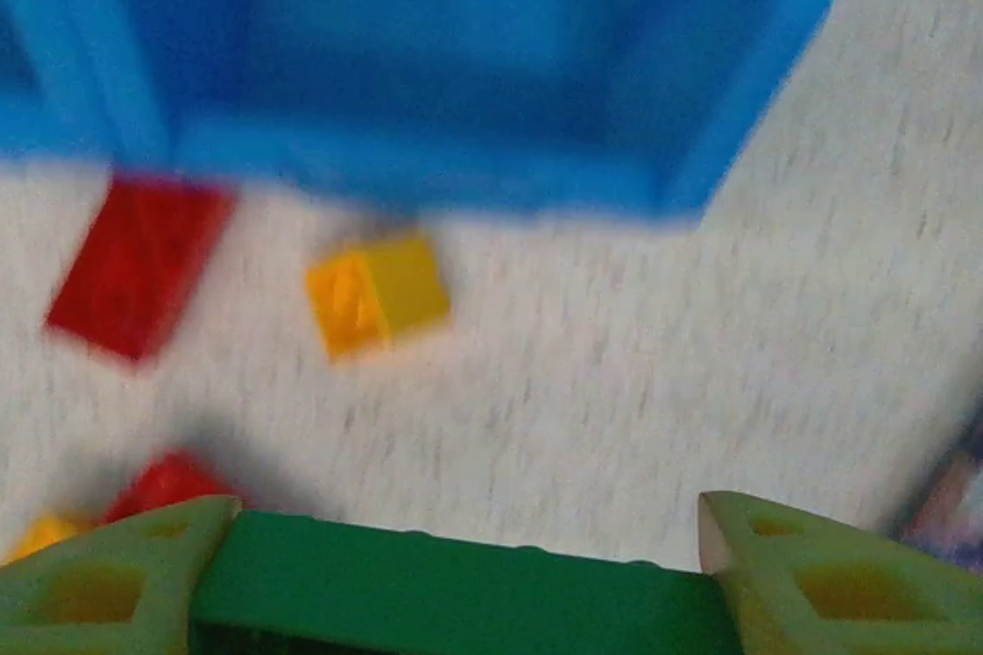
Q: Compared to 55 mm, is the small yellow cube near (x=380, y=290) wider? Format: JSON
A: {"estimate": false}
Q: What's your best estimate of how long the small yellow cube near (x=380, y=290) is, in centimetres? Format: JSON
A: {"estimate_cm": 4.2}
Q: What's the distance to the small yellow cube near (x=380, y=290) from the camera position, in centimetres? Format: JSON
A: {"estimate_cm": 20.6}
